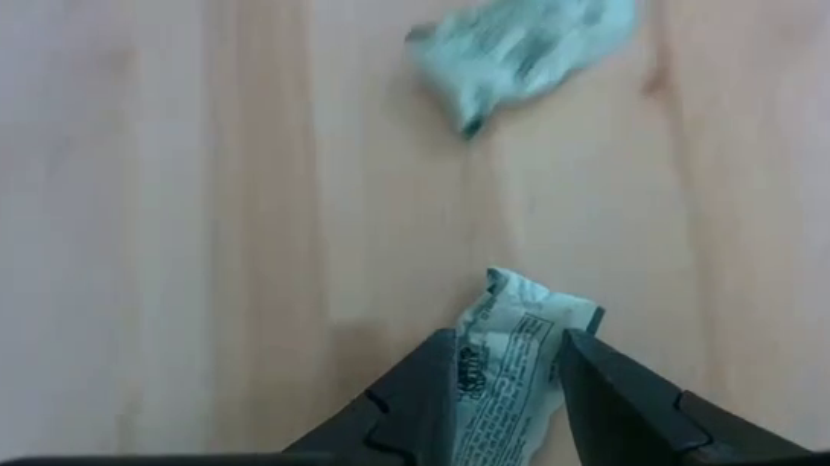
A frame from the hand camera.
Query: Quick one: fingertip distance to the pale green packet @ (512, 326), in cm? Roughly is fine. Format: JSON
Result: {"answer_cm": 1}
